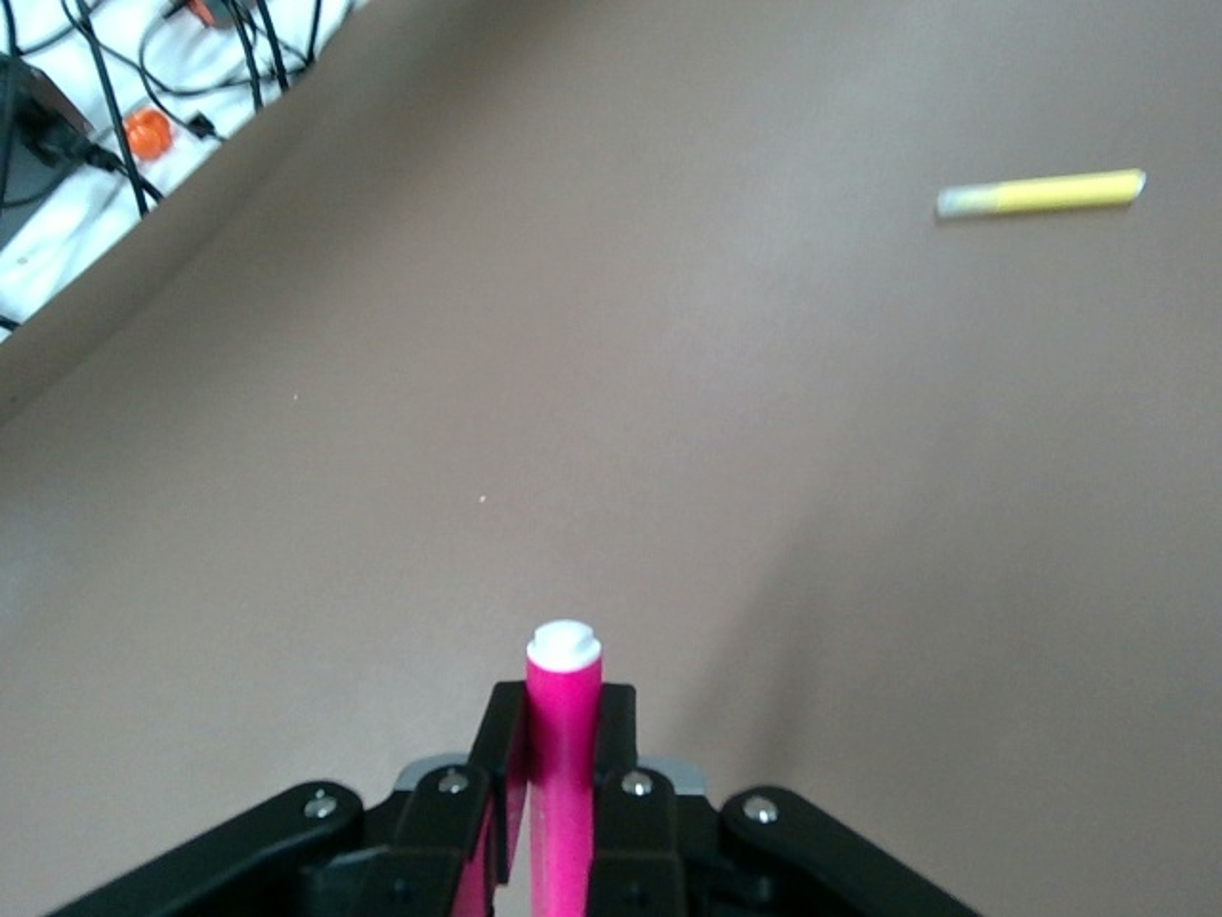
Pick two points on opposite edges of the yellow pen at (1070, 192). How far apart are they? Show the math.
Real size ≈ 13.4 cm
Edge pixels: (936, 206), (1143, 185)
Size in the image = √((1143 − 936)² + (206 − 185)²) = 208 px
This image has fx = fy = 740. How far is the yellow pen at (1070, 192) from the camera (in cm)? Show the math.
Depth = focal length × real size ÷ size in the image = 740 × 13.4 ÷ 208 = 47.7 cm
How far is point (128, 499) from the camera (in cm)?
42.3
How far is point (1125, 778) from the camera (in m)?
0.37
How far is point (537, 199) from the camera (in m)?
0.49
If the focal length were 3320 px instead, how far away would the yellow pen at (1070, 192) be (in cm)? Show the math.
Depth = focal length × real size ÷ size in the image = 3320 × 13.4 ÷ 208 = 213.9 cm
